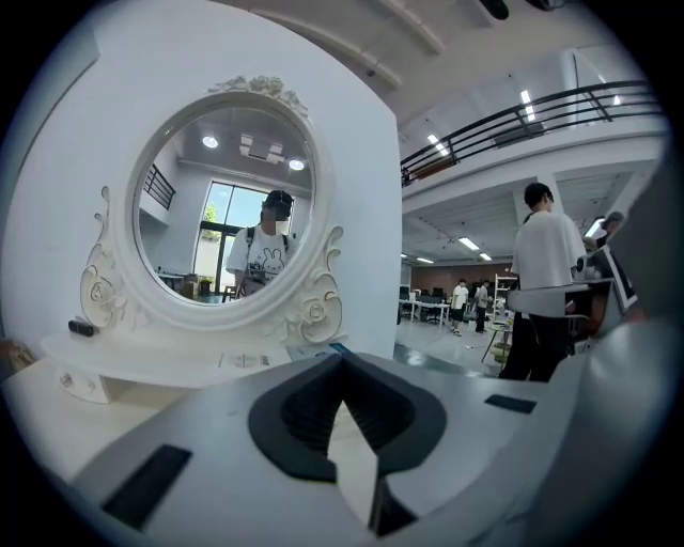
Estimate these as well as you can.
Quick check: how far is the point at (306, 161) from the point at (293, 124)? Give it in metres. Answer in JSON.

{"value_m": 0.130}

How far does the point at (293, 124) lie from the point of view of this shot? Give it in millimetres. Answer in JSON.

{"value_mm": 365}

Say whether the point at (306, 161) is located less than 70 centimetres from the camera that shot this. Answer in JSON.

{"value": true}

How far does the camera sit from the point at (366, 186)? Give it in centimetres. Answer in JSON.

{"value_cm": 54.1}

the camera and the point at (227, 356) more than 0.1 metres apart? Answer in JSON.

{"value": true}

